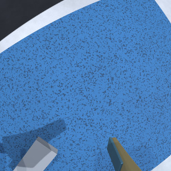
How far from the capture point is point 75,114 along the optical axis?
0.573ft

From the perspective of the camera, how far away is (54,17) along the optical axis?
6.99 inches

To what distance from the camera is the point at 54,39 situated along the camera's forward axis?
0.176m

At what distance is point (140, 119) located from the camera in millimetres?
184

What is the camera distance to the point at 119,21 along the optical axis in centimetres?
18.8

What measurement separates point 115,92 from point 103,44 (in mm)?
63

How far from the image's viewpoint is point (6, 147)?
0.530 feet

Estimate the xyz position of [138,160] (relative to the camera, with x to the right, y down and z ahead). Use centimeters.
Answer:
(7.9, 10.7, 18.1)

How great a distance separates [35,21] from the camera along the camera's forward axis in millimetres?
174

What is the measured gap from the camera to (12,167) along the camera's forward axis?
0.527 ft

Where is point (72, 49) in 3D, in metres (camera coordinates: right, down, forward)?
(-0.016, -0.045, 0.178)

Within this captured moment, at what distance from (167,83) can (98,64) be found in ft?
0.358

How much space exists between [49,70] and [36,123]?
0.068m

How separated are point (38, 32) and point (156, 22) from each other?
0.178 metres
